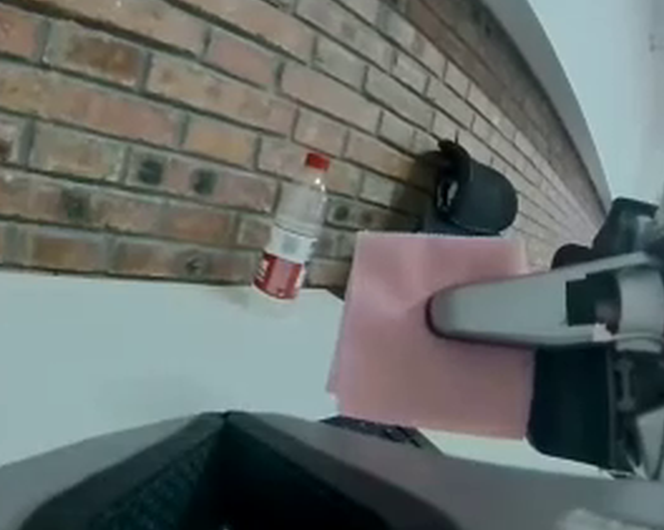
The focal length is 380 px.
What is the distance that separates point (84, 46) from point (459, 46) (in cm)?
77.9

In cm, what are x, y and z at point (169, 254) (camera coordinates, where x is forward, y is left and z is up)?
(48.5, 21.9, 1.2)

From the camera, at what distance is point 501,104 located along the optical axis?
1027 millimetres

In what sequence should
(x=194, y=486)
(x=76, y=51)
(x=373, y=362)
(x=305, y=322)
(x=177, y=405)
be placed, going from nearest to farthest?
1. (x=194, y=486)
2. (x=373, y=362)
3. (x=177, y=405)
4. (x=76, y=51)
5. (x=305, y=322)

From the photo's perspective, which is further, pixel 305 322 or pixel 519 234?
pixel 519 234

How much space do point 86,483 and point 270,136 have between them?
527 mm

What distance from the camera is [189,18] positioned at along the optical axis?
38.4 cm

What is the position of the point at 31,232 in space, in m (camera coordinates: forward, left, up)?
(0.341, 0.337, 0.034)

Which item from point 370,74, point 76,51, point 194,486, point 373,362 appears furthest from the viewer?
point 370,74

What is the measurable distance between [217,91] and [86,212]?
231 mm

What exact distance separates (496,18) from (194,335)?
3.369ft

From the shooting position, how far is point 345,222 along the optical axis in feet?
2.362

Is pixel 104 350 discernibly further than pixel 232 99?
No

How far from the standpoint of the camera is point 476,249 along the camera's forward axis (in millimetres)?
208

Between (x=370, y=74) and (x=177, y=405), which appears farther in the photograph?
(x=370, y=74)

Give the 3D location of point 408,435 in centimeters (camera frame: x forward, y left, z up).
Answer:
(32.3, -6.9, -14.5)

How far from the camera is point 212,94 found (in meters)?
0.443

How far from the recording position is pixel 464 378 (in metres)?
0.192

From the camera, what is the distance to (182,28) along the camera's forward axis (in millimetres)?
382

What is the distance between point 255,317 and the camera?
0.501 metres

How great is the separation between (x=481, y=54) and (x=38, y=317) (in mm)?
1046

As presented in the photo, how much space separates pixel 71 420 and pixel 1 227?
262 mm

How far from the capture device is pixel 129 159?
397 mm
